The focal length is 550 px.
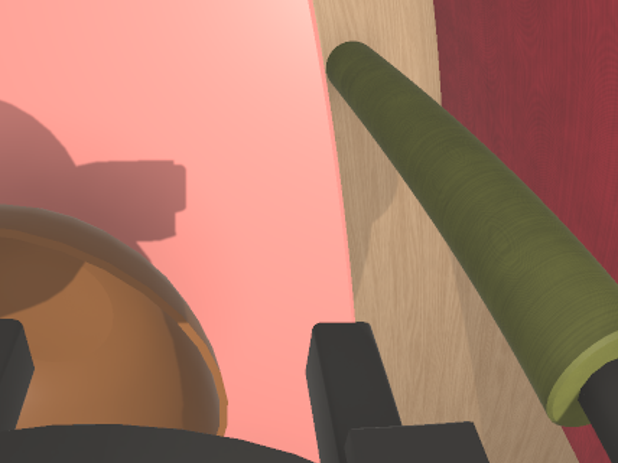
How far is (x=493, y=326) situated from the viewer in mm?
1278

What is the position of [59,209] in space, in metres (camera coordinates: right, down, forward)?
(-0.102, -0.010, 0.211)

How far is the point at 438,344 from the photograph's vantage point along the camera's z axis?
1.276 m

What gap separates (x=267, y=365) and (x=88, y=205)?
124mm

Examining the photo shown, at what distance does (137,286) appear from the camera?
158mm

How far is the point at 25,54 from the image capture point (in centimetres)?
17.5

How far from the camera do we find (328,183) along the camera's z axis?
227mm

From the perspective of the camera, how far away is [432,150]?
1.699ft

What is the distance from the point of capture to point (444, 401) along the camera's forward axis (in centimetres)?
140.2

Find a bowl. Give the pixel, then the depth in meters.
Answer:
(59,309), 0.232 meters

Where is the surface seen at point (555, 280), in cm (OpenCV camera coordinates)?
(16.3, 2.9, 33.7)

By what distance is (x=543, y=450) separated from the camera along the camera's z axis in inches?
65.40
